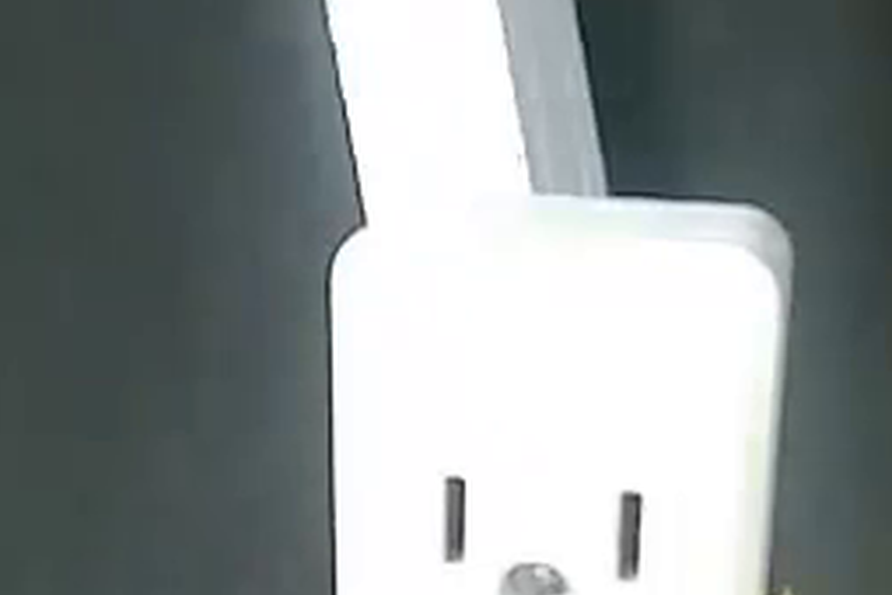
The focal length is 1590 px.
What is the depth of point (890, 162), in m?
0.18
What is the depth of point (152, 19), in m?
0.22
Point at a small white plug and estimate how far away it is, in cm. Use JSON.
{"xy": [557, 365], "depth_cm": 11.1}
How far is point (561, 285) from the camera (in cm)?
10.9
